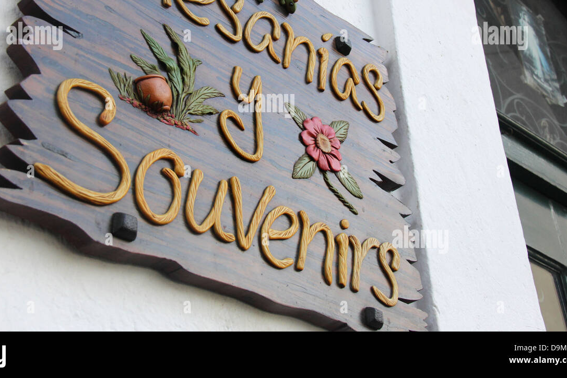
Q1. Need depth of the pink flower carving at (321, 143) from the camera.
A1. 1534 millimeters

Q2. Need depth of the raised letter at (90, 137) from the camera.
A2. 1255 millimeters

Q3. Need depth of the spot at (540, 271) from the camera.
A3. 2027 millimeters

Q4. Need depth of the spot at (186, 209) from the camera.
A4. 1313 millimeters

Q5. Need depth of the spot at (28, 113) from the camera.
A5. 1215 millimeters

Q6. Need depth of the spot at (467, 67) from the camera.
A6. 1902 millimeters

